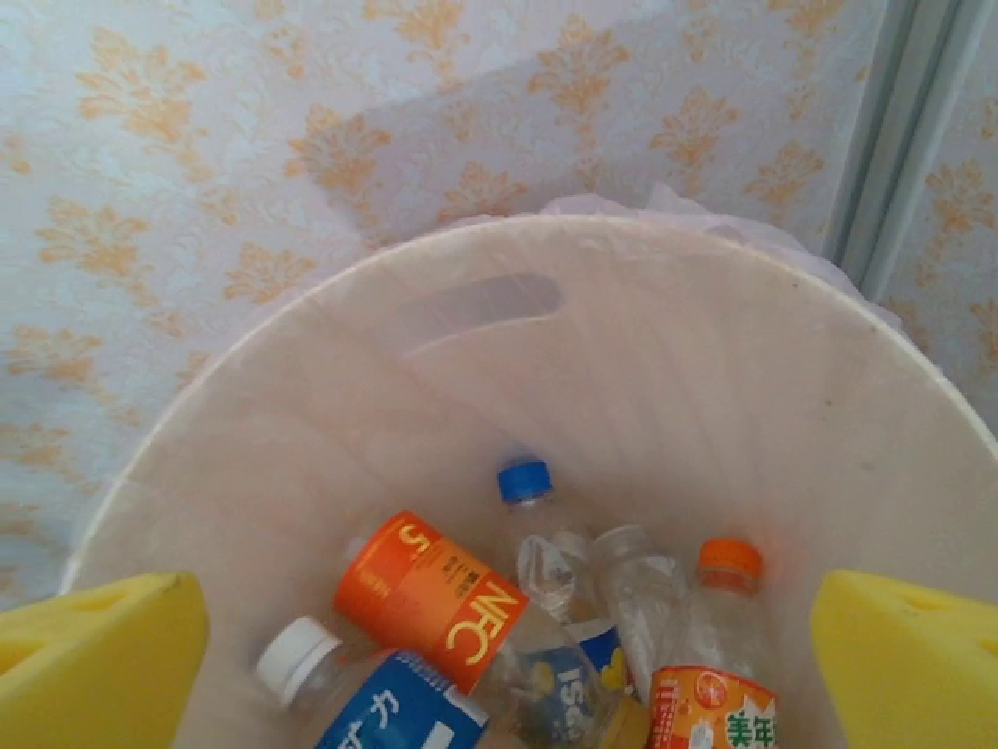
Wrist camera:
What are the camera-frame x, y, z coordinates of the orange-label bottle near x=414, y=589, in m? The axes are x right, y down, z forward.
-0.040, 0.096, 0.266
